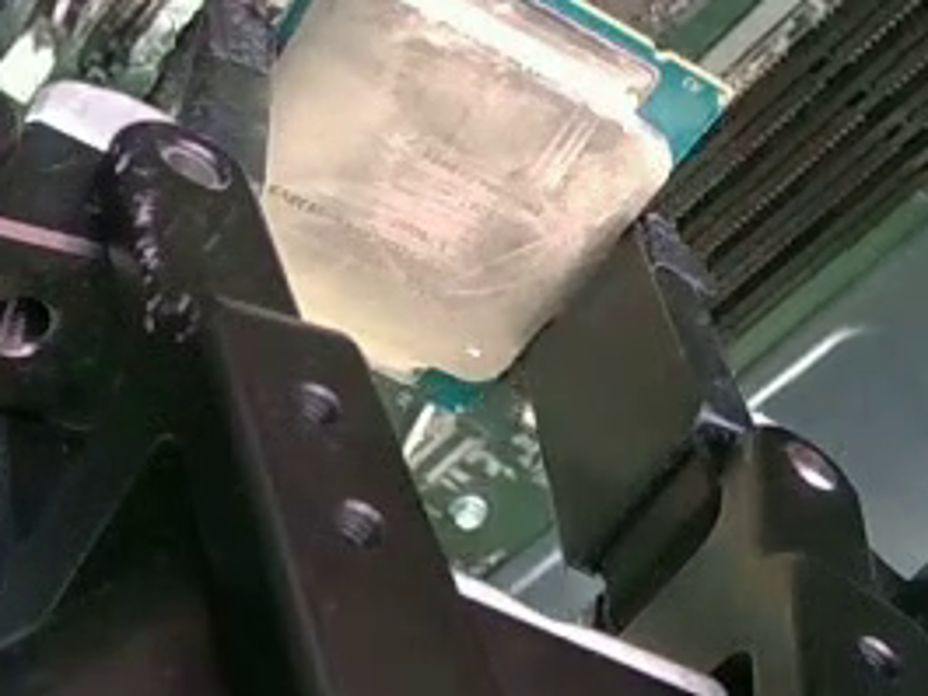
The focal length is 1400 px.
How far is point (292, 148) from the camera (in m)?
0.144
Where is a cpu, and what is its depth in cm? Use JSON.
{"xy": [460, 176], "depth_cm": 14.5}
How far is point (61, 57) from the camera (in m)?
0.228
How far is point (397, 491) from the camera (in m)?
0.082
